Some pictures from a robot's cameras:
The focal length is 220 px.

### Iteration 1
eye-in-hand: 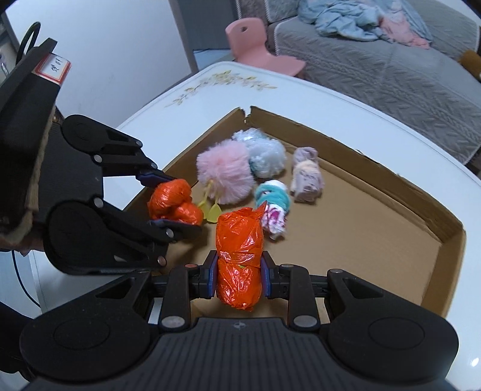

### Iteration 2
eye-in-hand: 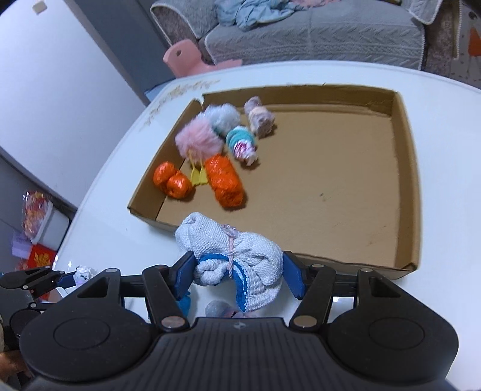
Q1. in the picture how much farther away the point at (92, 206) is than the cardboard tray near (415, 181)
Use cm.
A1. The point at (92, 206) sits 26.1 cm further back.

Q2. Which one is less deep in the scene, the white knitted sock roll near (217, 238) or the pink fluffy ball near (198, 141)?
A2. Should be the white knitted sock roll.

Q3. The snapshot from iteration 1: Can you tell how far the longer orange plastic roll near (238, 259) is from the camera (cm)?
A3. Close to 12.5 cm.

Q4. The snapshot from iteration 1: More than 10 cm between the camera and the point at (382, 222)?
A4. Yep.

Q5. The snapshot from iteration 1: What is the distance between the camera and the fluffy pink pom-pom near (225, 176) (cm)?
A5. It's roughly 21.7 cm from the lens.

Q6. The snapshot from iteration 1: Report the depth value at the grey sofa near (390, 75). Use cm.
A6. Estimated at 67.2 cm.

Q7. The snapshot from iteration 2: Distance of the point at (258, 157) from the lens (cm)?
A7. Close to 29.7 cm.

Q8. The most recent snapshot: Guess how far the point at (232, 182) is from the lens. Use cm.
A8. Maybe 25.3 cm.

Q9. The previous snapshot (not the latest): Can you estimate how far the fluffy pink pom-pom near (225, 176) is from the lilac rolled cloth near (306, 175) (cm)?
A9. Approximately 8.5 cm.

